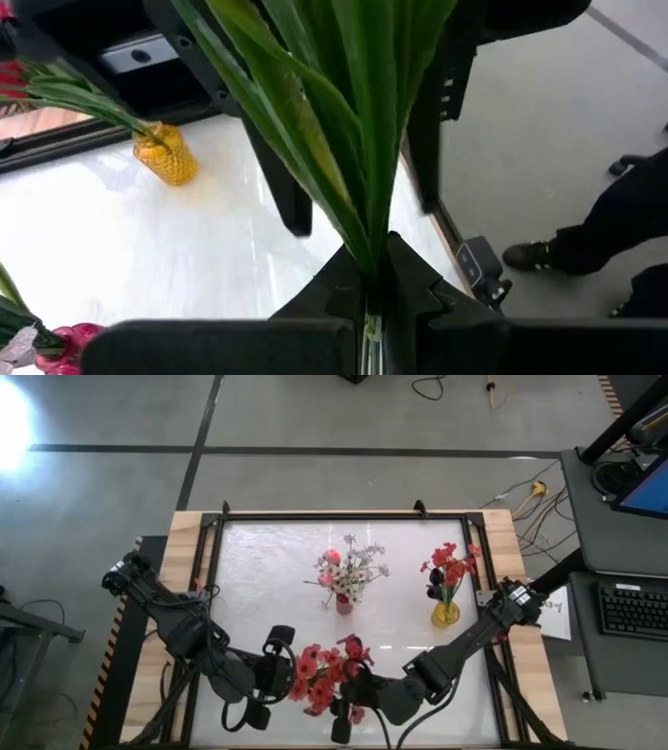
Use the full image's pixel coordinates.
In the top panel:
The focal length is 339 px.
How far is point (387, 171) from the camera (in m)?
0.09
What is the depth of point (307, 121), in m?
0.09
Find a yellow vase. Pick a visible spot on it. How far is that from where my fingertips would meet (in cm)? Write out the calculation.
Where the fingertips would meet: at (368, 250), depth: about 11.0 cm
Yellow vase: at (165, 154), depth: about 50.9 cm
Ahead = object depth - fingertip depth = 50.9 - 11.0 = 39.9 cm
Right of the fingertips: about -26.9 cm
Down from the fingertips: about -7.4 cm
Total distance = sqrt(ahead^2 + right^2 + down^2) = sqrt(39.9^2 + (-26.9)^2 + (-7.4)^2) = 48.7 cm
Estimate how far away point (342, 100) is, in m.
0.08
